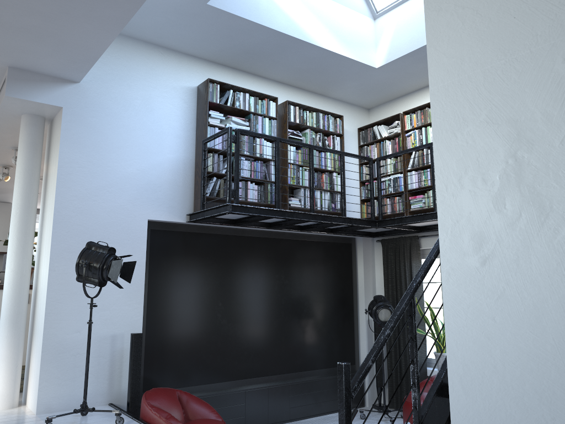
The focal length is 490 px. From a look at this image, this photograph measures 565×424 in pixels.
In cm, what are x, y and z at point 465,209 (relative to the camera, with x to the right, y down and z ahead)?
(44, 4, 118)

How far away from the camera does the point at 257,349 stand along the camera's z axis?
6.17 metres

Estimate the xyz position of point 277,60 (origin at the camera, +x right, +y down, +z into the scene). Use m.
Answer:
(-0.07, -1.69, 6.26)

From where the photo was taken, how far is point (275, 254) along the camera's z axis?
21.5ft

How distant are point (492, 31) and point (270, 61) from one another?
209 inches

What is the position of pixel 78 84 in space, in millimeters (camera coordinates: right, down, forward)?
(-2180, -1151, 5229)

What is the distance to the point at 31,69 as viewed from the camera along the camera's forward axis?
492cm

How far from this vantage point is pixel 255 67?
6442 millimetres

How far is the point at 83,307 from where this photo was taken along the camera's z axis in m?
4.91

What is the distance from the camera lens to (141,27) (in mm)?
5465

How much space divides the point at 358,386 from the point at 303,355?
469cm

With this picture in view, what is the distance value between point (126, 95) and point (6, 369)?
10.1 ft

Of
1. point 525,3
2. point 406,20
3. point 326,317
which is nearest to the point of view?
point 525,3

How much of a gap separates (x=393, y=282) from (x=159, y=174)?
367cm

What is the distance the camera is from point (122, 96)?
5499 millimetres

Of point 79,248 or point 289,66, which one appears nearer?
point 79,248

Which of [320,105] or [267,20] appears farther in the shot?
[320,105]

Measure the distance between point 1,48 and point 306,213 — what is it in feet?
11.3

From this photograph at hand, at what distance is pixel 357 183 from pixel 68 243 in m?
4.28

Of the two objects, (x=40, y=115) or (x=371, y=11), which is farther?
(x=371, y=11)

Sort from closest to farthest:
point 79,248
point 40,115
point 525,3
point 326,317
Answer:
point 525,3 < point 79,248 < point 40,115 < point 326,317

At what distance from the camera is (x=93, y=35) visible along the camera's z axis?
426 centimetres

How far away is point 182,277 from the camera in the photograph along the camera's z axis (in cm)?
572
